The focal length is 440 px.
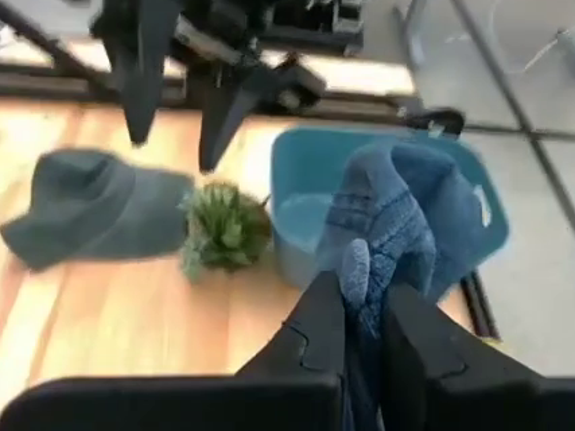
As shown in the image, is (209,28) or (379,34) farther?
(379,34)

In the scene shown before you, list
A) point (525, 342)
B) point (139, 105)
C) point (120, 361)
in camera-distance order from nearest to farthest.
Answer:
point (139, 105) → point (120, 361) → point (525, 342)

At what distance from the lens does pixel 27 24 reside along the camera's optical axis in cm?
62.7

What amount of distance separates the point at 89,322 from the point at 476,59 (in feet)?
9.163

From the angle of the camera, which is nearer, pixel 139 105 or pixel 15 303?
pixel 139 105

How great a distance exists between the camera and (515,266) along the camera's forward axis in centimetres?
165.2

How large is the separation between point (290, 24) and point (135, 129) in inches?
96.38

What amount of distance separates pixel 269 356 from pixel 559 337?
1.768 metres

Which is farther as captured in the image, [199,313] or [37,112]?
[37,112]

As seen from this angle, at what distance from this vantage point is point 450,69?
252.3 cm

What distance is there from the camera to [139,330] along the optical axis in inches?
19.29

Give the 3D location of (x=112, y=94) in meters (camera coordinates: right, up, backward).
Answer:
(-0.277, 0.192, -0.694)

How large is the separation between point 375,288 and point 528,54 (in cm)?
327.0

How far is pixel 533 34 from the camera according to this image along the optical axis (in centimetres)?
290.5

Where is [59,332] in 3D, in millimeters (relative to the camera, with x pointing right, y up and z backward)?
(-247, -127, -479)

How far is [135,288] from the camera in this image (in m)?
0.521

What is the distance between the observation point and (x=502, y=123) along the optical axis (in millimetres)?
2240

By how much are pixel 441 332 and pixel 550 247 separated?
6.496ft

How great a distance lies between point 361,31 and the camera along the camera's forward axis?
247.8 cm

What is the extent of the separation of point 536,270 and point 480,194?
1.370 metres

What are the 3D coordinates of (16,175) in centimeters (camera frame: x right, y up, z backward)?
(-37.3, 5.5, -60.9)

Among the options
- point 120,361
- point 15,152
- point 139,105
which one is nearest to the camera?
point 139,105

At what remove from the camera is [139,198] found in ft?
1.775
